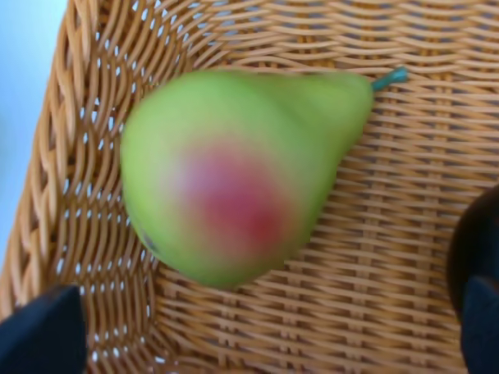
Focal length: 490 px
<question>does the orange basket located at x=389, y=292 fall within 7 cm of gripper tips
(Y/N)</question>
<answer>N.</answer>
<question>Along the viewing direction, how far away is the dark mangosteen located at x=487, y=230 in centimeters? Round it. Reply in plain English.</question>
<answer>The estimated depth of the dark mangosteen located at x=487, y=230 from the camera is 15 cm.</answer>
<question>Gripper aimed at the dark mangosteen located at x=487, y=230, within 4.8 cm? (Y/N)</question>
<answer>N.</answer>
